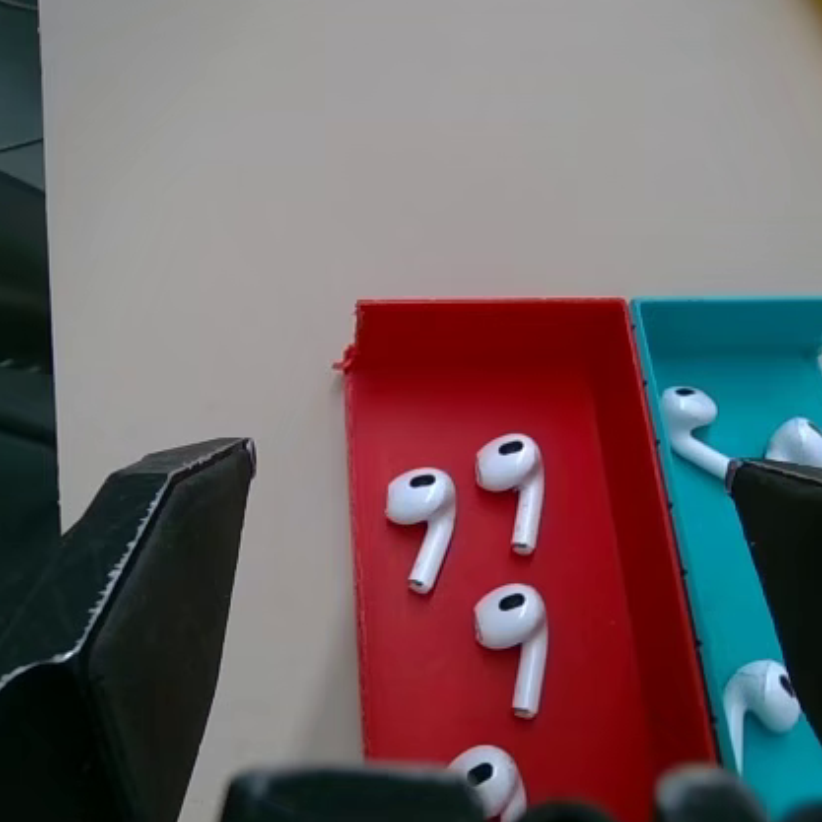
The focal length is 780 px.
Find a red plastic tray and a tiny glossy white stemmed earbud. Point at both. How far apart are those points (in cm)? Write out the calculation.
Red plastic tray: pixel (444, 373), depth: about 22.2 cm
Tiny glossy white stemmed earbud: pixel (511, 462), depth: about 20.3 cm
Difference across the image: about 3.0 cm
Depth difference = 22.2 - 20.3 = 1.9 cm
Straight-line distance = sqrt(difference across the image^2 + depth difference^2) = sqrt(3.0^2 + 1.9^2) = 3.6 cm
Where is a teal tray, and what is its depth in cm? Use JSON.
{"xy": [752, 351], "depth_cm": 23.7}
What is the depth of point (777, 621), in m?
0.094
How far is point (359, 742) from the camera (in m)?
0.186
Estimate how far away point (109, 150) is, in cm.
24.5
